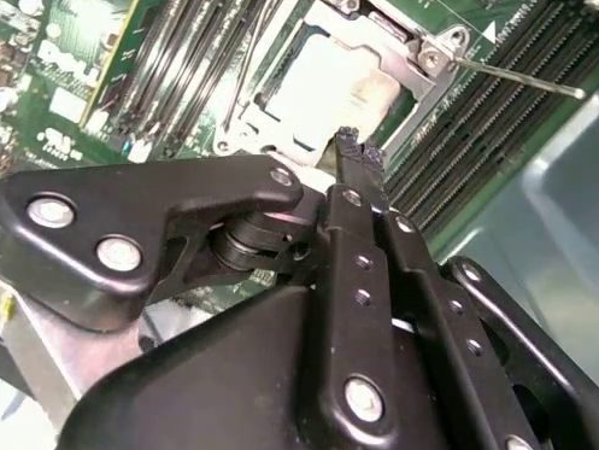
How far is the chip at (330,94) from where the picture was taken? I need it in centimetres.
It's roughly 19.2 cm from the lens.
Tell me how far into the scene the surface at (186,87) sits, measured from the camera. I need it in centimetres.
Looks like 19.8 cm.
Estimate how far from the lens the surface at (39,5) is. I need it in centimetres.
Maybe 18.6 cm.
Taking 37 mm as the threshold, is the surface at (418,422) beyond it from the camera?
yes
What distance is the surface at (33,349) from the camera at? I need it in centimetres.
6.9 cm or so.
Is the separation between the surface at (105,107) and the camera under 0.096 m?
no
